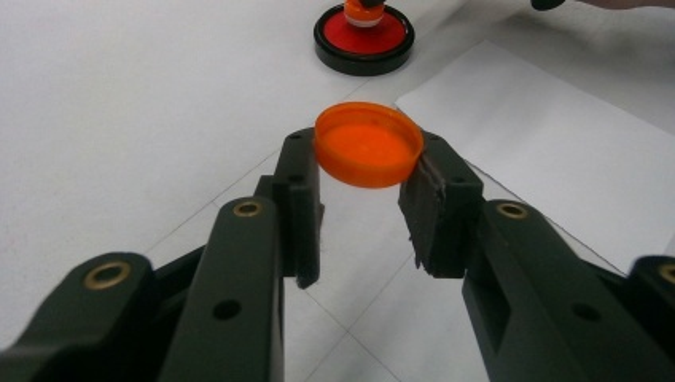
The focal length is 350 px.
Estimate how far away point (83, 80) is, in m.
0.224
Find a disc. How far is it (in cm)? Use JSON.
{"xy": [363, 37], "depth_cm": 23.2}
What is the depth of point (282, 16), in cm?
26.5
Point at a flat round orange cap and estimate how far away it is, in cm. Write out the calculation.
Pixel: (368, 145)
Edge pixels: (314, 145), (424, 145)
Apparent span = 424 - 314 = 110 px
Physical span ~ 3.2 cm
Depth = focal length * physical span / apparent span = 350 * 3.2 / 110 = 10.2 cm
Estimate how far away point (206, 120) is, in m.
0.206
